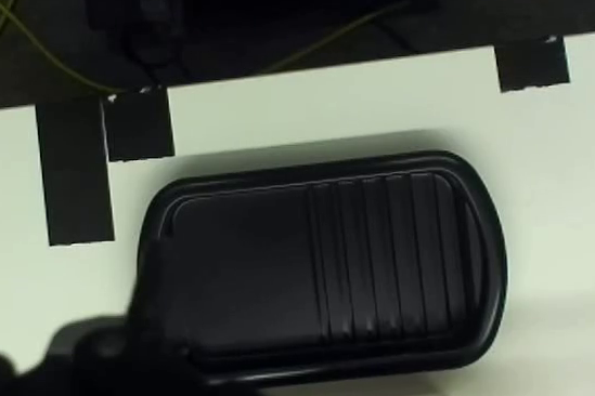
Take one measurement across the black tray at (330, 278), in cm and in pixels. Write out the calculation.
Actual size ≈ 15.0 cm
Opposite edges: (306, 167), (327, 379)
Size in pixels = √((327 − 306)² + (379 − 167)²) = 213 px
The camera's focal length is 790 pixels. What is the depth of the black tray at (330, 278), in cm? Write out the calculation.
Depth = focal length × actual size / size in pixels = 790 × 15.0 / 213 = 55.6 cm
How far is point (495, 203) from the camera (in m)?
0.580
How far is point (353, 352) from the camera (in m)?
0.569
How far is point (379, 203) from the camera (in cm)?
57.9
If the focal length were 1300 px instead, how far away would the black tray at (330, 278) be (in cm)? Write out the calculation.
Depth = focal length × actual size / size in pixels = 1300 × 15.0 / 213 = 91.5 cm
